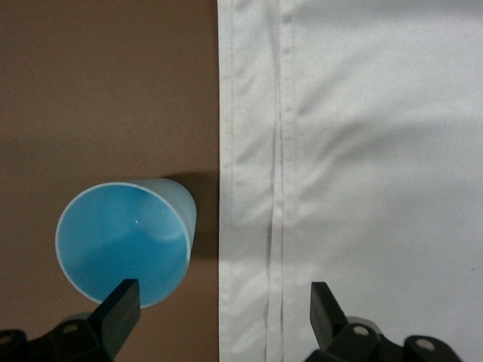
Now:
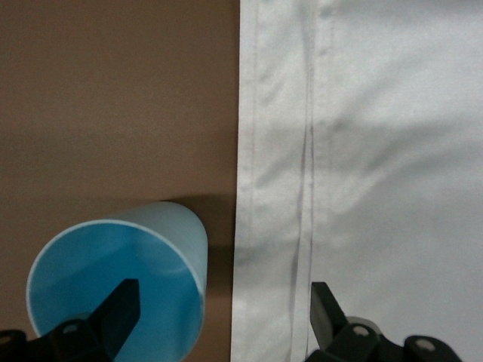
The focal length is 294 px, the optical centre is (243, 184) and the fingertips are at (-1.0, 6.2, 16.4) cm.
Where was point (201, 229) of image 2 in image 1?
[191, 201]
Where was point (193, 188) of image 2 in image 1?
[184, 166]
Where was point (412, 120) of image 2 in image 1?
[363, 106]
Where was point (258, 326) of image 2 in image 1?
[241, 282]
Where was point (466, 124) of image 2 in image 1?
[407, 109]
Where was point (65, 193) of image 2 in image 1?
[76, 174]
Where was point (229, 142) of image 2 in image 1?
[212, 128]
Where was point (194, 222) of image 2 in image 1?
[184, 192]
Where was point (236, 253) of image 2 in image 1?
[221, 220]
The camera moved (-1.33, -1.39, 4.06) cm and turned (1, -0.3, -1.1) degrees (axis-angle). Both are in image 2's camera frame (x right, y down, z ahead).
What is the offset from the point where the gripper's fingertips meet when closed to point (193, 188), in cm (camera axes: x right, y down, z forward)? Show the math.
Match in image 1: (184, 166)
Lens distortion: small
Without the rotation = (184, 166) rotated by (-1, 0.3, 1.1) degrees = (186, 170)
Parallax in y = 170 - 188 = -18 px
Pixels from centre = 170 - 184 = -14 px
Depth = (focal length * move down - pixels from centre * move ahead) / parallax = (294 * (-1.39) - (-14) * 4.06) / (-18) = (-408.66 - (-56.84)) / (-18) = -351.82 / (-18) = 19.5 cm
Right of the camera = (x - centre x) * depth / focal length = (193 - 243) * 19.5 / 294 = -3.3 cm
Down from the camera = (y - centre y) * depth / focal length = (188 - 184) * 19.5 / 294 = 0.3 cm
From the fingertips = (right, down, depth) - fingertips = (-3.3, 0.3, 19.5) - (-1.0, 6.2, 16.4) = (-2.3, -5.9, 3.1) cm
Would closing now pinch that exact spot? no
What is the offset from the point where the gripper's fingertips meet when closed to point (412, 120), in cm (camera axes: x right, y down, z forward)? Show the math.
Match in image 1: (363, 106)
Lens distortion: small
Without the rotation = (363, 106) rotated by (-1, 0.3, 1.1) degrees = (366, 114)
Parallax in x = 366 - 412 = -46 px
Pixels from centre = 366 - 243 = 123 px
Depth = (focal length * move right - pixels from centre * move ahead) / parallax = (294 * (-1.33) - 123 * 4.06) / (-46) = (-391.02 - 499.38) / (-46) = -890.4 / (-46) = 19.4 cm
Right of the camera = (x - centre x) * depth / focal length = (412 - 243) * 19.4 / 294 = 11.2 cm
Down from the camera = (y - centre y) * depth / focal length = (120 - 184) * 19.4 / 294 = -4.2 cm
From the fingertips = (right, down, depth) - fingertips = (11.2, -4.2, 19.4) - (-1.0, 6.2, 16.4) = (12.2, -10.4, 3.0) cm
Would closing now pinch that exact spot? no
